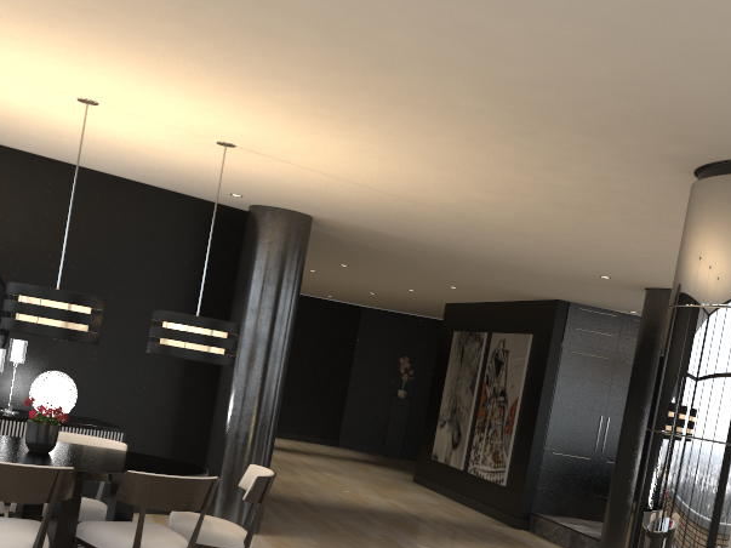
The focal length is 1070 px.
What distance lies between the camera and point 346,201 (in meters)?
8.05

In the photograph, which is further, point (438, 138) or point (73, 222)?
point (73, 222)

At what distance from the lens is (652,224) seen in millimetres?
6840

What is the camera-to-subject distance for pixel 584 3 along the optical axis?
338cm

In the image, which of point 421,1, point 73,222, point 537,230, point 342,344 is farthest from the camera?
point 342,344

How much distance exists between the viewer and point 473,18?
368cm

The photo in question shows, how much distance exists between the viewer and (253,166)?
723cm

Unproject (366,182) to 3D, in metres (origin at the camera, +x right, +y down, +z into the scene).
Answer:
(0.01, -0.59, 7.09)

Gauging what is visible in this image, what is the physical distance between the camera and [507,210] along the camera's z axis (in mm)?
7221

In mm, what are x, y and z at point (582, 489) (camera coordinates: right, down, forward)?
(2583, 2551, 12572)

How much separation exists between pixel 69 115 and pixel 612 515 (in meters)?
6.11

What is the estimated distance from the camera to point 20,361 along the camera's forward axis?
8005mm

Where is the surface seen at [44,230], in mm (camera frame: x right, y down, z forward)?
(-2500, -330, 8379)

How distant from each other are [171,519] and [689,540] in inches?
126

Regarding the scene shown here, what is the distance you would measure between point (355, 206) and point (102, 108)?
250 cm

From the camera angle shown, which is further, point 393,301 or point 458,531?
point 393,301

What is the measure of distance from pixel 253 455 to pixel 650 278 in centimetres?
373

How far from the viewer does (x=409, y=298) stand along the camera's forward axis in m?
16.6

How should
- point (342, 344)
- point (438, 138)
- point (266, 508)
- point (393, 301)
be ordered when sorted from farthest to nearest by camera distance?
point (342, 344) → point (393, 301) → point (266, 508) → point (438, 138)

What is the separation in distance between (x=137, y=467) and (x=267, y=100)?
2186mm

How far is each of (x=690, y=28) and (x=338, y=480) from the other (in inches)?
452

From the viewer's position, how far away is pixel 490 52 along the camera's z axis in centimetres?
400

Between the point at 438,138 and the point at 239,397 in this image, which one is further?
the point at 239,397
